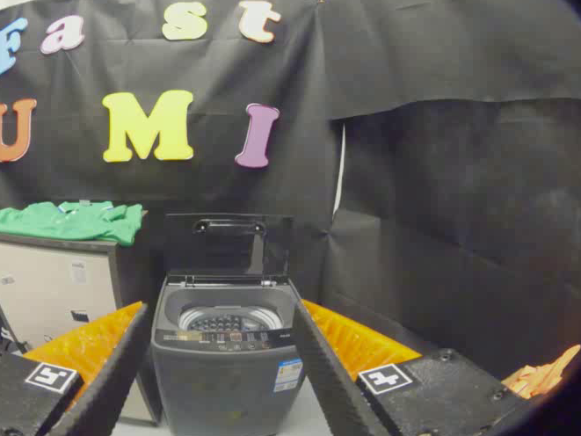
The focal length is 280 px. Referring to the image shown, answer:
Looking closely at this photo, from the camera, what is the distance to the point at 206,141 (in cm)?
103.5

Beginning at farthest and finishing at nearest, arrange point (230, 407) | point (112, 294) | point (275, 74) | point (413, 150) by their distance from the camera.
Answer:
point (275, 74)
point (413, 150)
point (230, 407)
point (112, 294)

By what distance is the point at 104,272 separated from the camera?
0.465 meters

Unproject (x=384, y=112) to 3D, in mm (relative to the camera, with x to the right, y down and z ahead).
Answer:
(345, -403, 881)

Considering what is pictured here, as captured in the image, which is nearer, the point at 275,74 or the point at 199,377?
the point at 199,377

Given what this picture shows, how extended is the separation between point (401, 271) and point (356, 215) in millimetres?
310

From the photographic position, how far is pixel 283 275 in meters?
0.824

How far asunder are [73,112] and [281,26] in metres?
1.008

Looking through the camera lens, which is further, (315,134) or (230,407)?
(315,134)

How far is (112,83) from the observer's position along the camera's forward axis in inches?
32.83

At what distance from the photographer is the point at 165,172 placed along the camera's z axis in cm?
101.2

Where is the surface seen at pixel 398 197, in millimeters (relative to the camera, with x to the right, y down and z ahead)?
(361, -70, 886)

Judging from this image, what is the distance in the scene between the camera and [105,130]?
881mm

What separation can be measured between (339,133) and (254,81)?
0.431 metres

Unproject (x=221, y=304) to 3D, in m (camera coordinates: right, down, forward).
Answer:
(-0.187, 0.288, 0.760)

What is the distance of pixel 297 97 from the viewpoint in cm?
109.6

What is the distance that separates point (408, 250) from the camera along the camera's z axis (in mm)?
851

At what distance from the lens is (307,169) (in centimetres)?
116.3

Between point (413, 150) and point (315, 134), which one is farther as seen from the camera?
point (315, 134)

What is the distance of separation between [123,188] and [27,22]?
1177mm

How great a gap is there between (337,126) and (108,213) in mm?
942

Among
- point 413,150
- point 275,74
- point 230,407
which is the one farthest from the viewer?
point 275,74

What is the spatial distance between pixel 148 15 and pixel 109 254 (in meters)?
1.162
